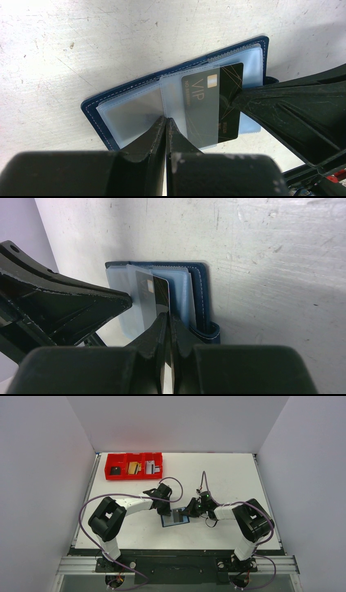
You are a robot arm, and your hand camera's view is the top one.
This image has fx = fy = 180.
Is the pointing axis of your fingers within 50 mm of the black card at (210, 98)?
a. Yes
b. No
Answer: a
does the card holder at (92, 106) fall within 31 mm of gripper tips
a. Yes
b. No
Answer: b
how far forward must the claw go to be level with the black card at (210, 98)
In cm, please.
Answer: 1.7 cm
